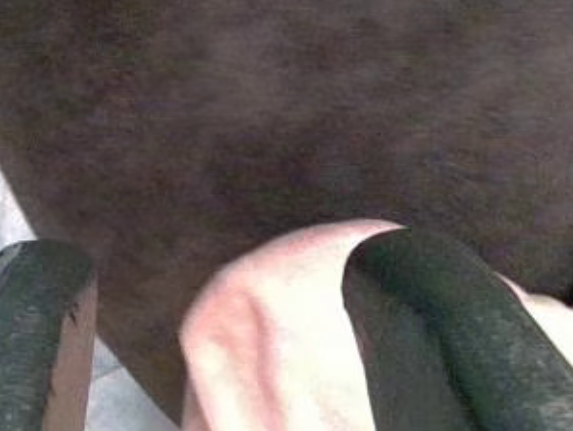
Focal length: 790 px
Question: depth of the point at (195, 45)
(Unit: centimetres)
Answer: About 19.9 centimetres.

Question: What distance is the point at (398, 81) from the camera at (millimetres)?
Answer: About 222 millimetres.

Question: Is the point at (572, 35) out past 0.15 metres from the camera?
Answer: Yes.

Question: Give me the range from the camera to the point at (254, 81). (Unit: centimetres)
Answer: About 21.2 centimetres.

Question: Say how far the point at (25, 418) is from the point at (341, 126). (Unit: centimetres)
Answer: About 18.0 centimetres.

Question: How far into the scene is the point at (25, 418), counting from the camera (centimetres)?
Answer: About 5.9 centimetres.

